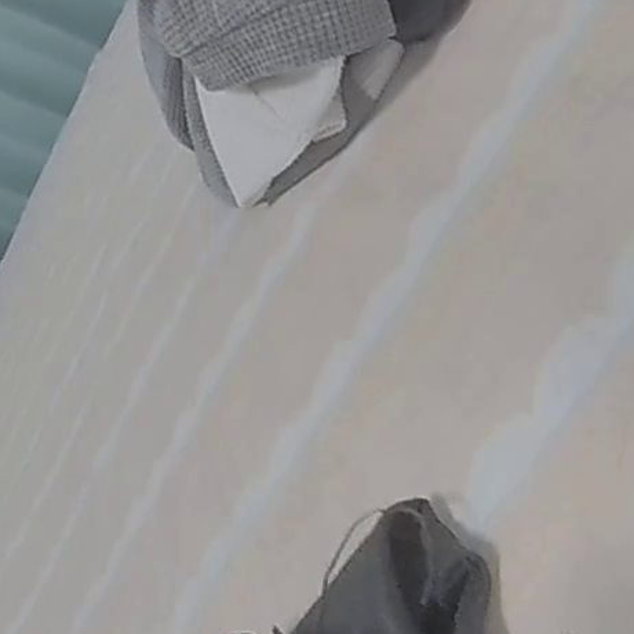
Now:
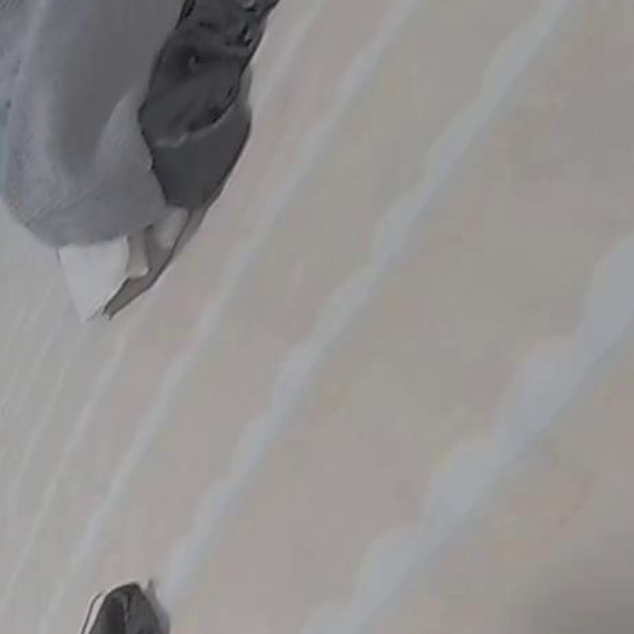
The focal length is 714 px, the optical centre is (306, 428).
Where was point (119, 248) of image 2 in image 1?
[326, 79]
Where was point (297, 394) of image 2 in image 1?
out of view
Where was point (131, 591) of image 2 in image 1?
[421, 510]
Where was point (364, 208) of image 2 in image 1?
out of view
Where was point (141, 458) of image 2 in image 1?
[375, 340]
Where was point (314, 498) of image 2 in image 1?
out of view
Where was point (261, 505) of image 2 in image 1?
out of view
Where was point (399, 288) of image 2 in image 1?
out of view
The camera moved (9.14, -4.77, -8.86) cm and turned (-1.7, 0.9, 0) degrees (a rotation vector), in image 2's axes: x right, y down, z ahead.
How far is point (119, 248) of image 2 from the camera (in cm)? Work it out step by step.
Match in image 1: (326, 79)
Lens distortion: too large to triangulate
Depth by eye ≈ 33.0 cm
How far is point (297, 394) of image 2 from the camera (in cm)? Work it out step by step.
Match in image 1: out of view, so can't triangulate
Depth by eye ≈ 22.2 cm
